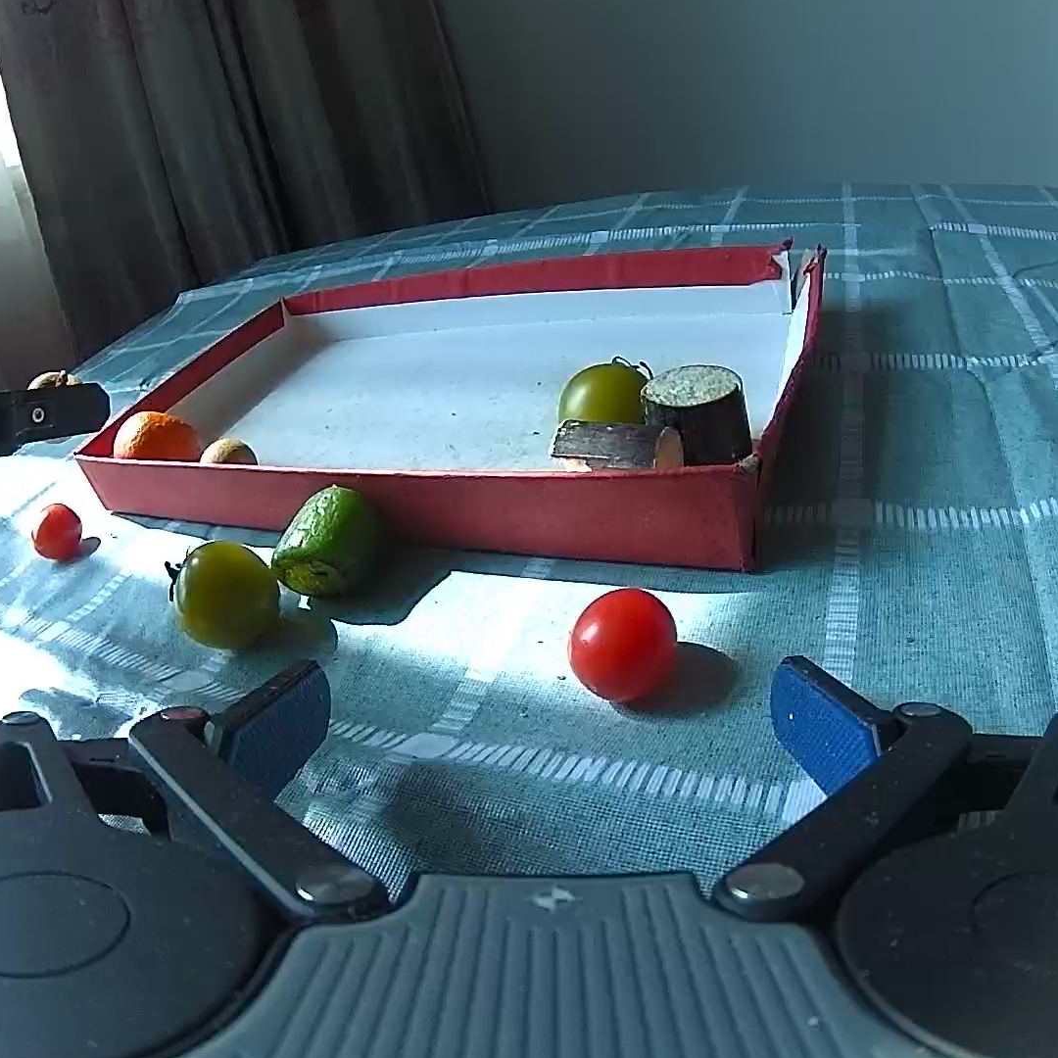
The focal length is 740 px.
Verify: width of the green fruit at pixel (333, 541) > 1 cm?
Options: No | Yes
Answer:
Yes
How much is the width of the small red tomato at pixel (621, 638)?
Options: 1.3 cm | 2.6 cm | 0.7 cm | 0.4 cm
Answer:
2.6 cm
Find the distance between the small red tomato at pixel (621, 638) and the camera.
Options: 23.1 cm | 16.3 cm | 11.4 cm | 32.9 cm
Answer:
16.3 cm
